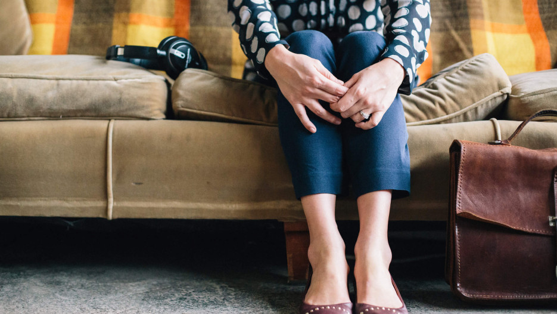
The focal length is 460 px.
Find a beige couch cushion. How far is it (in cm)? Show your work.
Location: (420, 108)
Opposite edges: (172, 101), (508, 92)
Size in pixels = sqrt((508 - 172)^2 + (101 - 92)^2) = 336 px
Physical size ≈ 66.2 cm
Depth = focal length * physical size / size in pixels = 460 * 66.2 / 336 = 90.6 cm
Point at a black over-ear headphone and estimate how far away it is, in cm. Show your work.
Location: (161, 56)
Opposite edges: (106, 54), (204, 58)
Size in pixels = sqrt((204 - 106)^2 + (58 - 54)^2) = 98 px
Physical size ≈ 22.1 cm
Depth = focal length * physical size / size in pixels = 460 * 22.1 / 98 = 103.7 cm
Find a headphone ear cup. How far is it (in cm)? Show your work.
Location: (180, 55)
Opposite edges: (159, 44), (205, 69)
Size in pixels = sqrt((205 - 159)^2 + (69 - 44)^2) = 52 px
Physical size ≈ 12.0 cm
Depth = focal length * physical size / size in pixels = 460 * 12.0 / 52 = 106.2 cm
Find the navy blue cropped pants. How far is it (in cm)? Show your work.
Location: (345, 139)
Opposite edges: (323, 34), (357, 196)
Size in pixels = sqrt((357 - 323)^2 + (196 - 34)^2) = 166 px
Physical size ≈ 28.0 cm
Depth = focal length * physical size / size in pixels = 460 * 28.0 / 166 = 77.6 cm
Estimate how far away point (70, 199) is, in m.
0.88
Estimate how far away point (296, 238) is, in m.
0.87
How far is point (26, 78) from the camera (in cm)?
91.2
